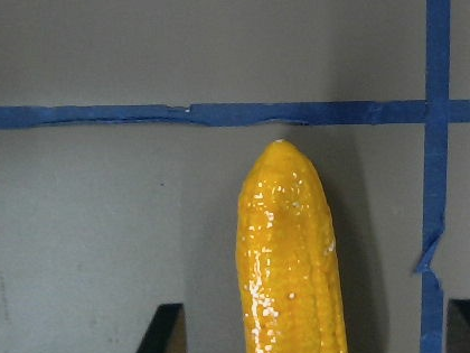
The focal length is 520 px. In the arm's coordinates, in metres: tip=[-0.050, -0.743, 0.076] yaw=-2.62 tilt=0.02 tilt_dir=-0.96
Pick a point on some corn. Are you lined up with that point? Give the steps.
Corn: at (294, 280)
Spot straight below the gripper: (308, 282)
Offset right in the image ≈ -0.005 m
Offset up in the image ≈ 0.001 m
Image right, in the arm's axes = (cos(yaw), sin(yaw)) = (cos(-2.62), sin(-2.62)) = (-0.867, -0.498)
Image up, in the arm's axes = (-sin(yaw), cos(yaw)) = (0.498, -0.867)
Move = offset right · image right + offset up · image up = -0.005 · (-0.867, -0.498) + 0.001 · (0.498, -0.867) = (0.005, 0.002) m
Target = tip + move = (-0.050, -0.743) + (0.005, 0.002) = (-0.045, -0.741) m
Distance to move = √(0.005² + 0.002²) = 0.005 m
Lined up (within 0.02 m)? 0.005 < 0.02, so yes
